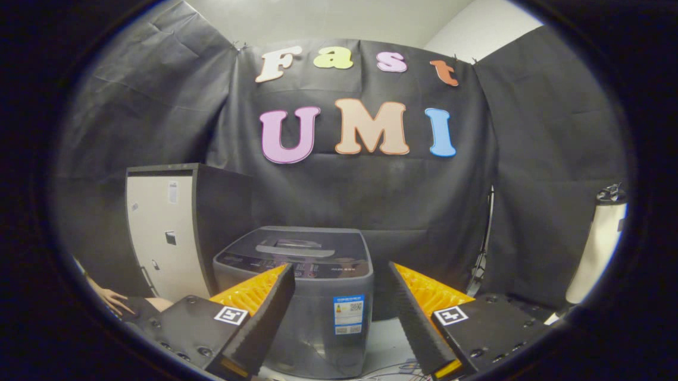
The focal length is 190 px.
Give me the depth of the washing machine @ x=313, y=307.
Approx. 33.2 centimetres.
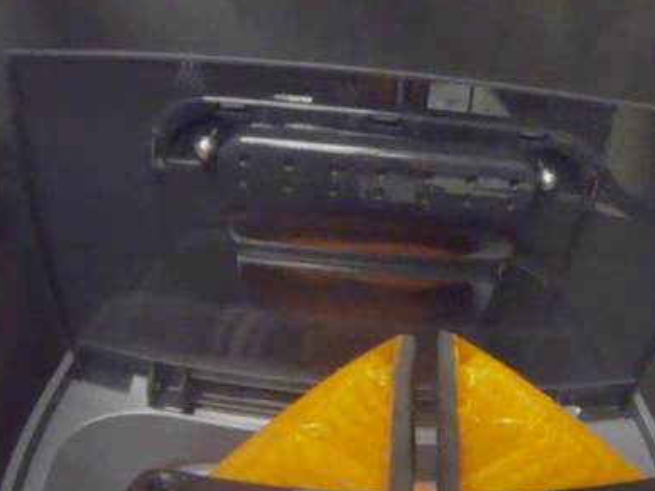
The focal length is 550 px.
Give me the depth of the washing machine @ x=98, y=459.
Approx. 28.0 centimetres.
